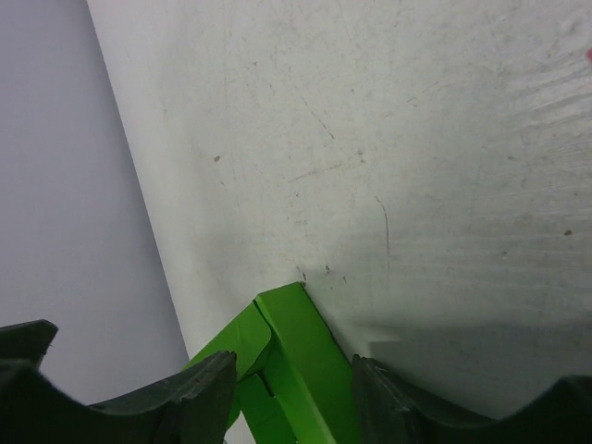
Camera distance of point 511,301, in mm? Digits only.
88

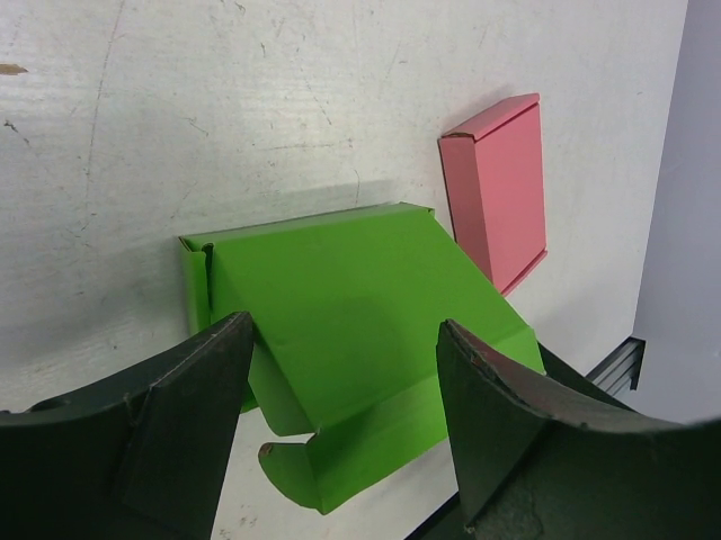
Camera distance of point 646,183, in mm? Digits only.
584

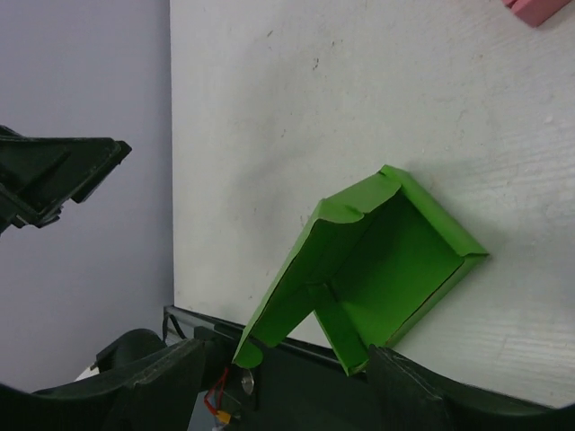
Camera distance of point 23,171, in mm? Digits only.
264

